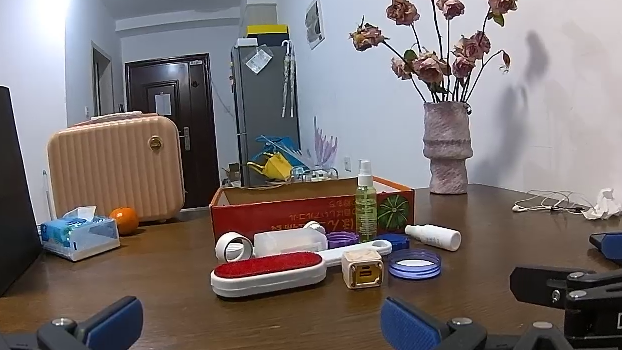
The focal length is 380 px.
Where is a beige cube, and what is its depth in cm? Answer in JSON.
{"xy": [361, 269], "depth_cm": 39.4}
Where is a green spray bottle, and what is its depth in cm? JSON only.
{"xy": [365, 201], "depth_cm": 54.1}
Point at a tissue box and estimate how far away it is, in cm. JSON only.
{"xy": [80, 231], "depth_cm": 57.5}
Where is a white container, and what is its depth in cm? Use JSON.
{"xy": [290, 242], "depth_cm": 47.0}
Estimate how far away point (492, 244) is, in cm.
48.0
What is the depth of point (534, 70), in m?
0.73
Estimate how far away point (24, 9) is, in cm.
245.0
